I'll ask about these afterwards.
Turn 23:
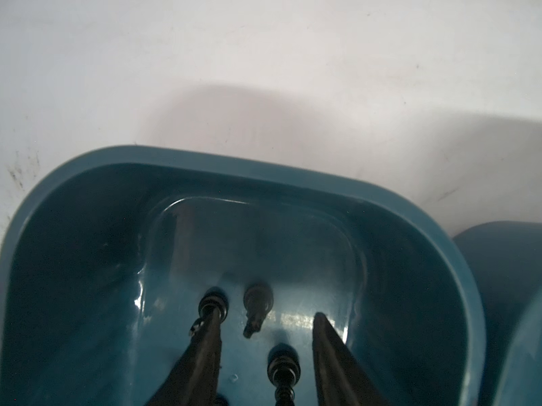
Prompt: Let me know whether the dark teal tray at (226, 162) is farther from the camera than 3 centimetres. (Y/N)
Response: Y.

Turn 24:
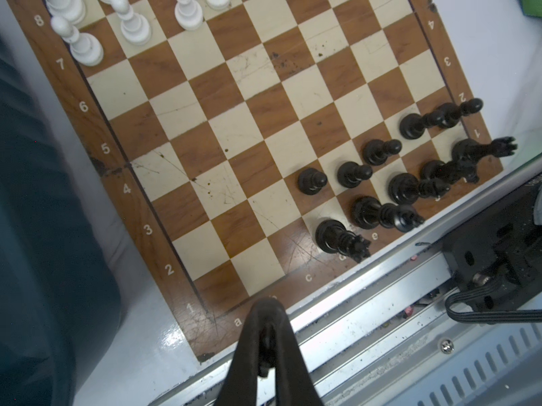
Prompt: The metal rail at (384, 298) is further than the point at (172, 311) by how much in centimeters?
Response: 3.7 centimetres.

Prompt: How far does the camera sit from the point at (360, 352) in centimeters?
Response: 17.4 centimetres.

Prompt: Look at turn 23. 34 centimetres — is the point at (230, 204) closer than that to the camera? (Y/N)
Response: Y.

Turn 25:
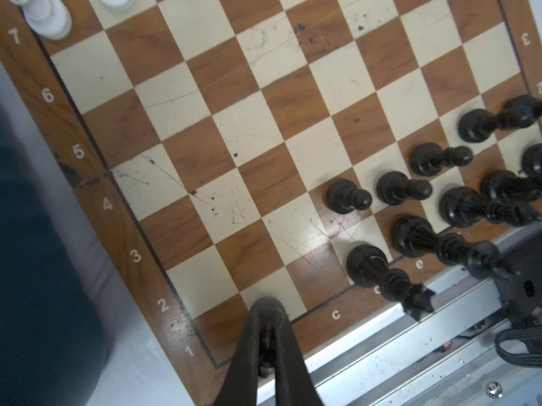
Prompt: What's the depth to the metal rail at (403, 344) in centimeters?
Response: 14.6 centimetres.

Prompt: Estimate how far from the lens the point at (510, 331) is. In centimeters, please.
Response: 14.4 centimetres.

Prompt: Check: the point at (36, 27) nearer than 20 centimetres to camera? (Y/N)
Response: Y.

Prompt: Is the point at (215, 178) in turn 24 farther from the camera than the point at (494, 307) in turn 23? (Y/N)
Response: Y.

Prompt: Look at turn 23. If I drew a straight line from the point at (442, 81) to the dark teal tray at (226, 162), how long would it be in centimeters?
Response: 13.6 centimetres.

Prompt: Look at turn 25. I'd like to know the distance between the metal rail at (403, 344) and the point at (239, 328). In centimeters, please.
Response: 10.6 centimetres.

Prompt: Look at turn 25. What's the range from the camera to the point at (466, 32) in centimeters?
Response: 11.5 centimetres.

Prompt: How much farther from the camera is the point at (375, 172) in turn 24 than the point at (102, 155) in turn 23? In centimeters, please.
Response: 7.8 centimetres.

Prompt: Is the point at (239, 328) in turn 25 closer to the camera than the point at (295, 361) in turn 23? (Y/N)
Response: Y.

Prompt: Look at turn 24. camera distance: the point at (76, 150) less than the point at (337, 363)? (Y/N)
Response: Y.

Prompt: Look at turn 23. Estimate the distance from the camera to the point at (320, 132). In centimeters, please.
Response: 13.4 centimetres.

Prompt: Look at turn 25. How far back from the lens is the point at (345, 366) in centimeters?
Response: 14.3 centimetres.

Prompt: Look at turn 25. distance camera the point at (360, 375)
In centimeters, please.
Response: 14.4 centimetres.

